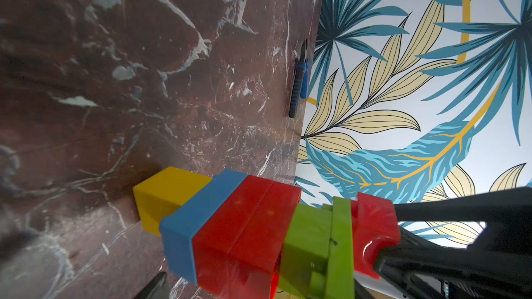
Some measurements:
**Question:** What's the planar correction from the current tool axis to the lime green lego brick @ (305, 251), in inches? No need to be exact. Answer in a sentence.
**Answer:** Aiming the tool tip at the lime green lego brick @ (305, 251) without moving forward requires 1in to the right and 1in up.

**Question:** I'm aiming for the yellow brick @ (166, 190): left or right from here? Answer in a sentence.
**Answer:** With the gripper as reference, the yellow brick @ (166, 190) sits to the left.

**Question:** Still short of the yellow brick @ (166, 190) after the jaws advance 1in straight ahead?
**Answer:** yes

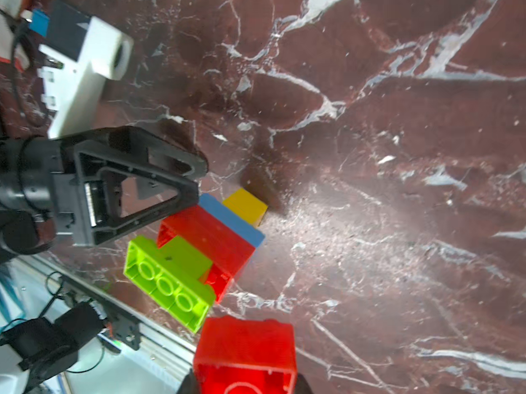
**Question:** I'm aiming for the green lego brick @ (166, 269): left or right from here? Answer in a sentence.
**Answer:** With the gripper as reference, the green lego brick @ (166, 269) sits to the left.

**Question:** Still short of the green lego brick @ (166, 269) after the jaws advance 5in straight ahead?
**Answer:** no

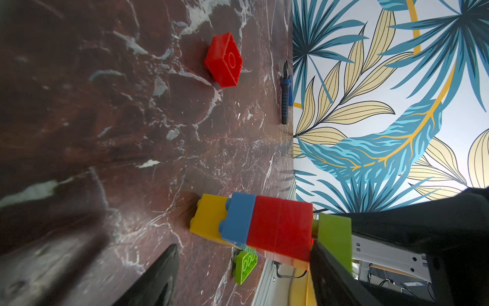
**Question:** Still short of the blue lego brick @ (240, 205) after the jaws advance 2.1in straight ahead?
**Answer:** no

